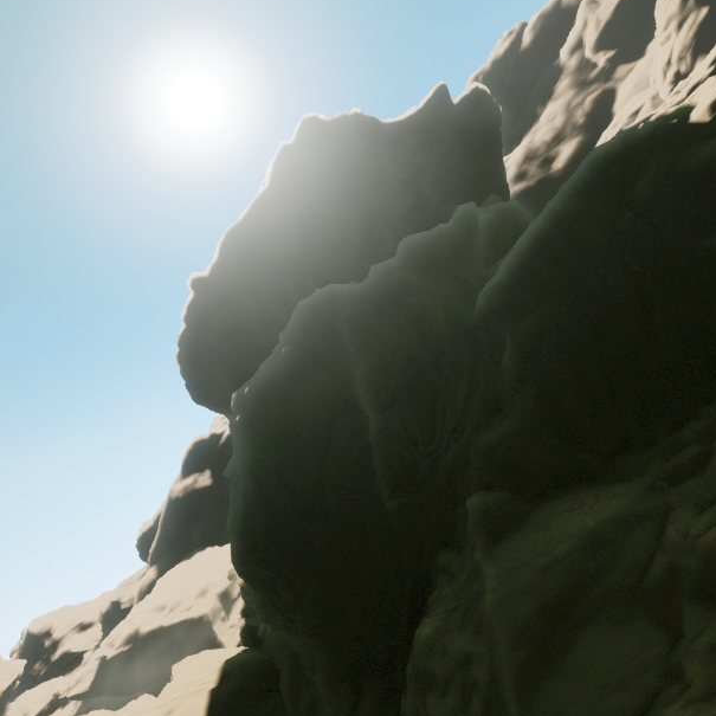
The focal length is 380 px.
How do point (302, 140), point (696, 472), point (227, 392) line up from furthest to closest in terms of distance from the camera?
point (227, 392) → point (302, 140) → point (696, 472)

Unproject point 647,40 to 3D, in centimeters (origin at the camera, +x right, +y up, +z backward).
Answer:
(4556, 4986, -5972)

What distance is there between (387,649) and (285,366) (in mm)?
14702

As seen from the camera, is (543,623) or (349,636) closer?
(543,623)

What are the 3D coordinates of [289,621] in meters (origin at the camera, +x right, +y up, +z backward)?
(-3.63, -13.91, -19.88)

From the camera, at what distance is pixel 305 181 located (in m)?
36.9

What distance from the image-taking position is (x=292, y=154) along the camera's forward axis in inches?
1491

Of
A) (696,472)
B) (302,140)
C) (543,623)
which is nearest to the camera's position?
(543,623)

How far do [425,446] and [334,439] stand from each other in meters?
4.95

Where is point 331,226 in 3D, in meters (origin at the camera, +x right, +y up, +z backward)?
(-2.49, 12.51, -36.17)

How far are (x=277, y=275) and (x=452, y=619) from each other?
103ft

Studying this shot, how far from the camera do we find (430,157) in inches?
1648

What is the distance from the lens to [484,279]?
22191mm

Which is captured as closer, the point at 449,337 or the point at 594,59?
the point at 449,337

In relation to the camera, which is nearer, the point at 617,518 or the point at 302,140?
the point at 617,518

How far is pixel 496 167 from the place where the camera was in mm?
44353

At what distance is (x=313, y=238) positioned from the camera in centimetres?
3504

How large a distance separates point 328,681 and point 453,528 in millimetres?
9542

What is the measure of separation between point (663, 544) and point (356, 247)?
103ft

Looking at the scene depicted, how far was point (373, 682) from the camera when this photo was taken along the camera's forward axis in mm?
17878

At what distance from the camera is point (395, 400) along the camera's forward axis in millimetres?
16932

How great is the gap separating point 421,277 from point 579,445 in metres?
10.6

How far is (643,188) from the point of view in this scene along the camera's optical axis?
1360cm
